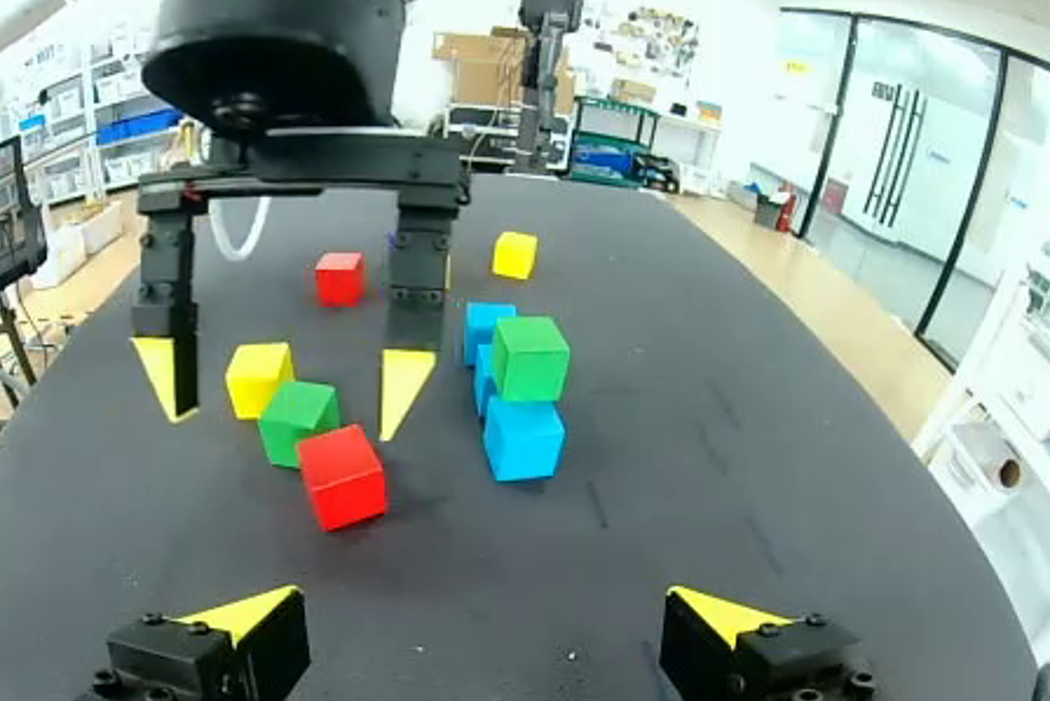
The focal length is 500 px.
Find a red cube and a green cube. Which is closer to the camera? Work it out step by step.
Red cube: pixel (338, 460), depth ~ 19.6 cm
Green cube: pixel (530, 355), depth ~ 21.9 cm
Comparison: 19.6 < 21.9
Closer to the camera: red cube
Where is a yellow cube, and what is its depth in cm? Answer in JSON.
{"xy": [261, 366], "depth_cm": 23.7}
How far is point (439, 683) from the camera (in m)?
0.159
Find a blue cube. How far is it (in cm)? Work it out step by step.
Position in the image: (521, 437)
Endpoints: (517, 479), (528, 404)
Size in the image = sqrt((528 - 517)**2 + (479 - 404)**2) = 76 px
Physical size ~ 3.6 cm
Depth = focal length * physical size / size in the image = 500 * 3.6 / 76 = 23.7 cm
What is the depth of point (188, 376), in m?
0.175
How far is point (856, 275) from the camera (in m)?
3.194
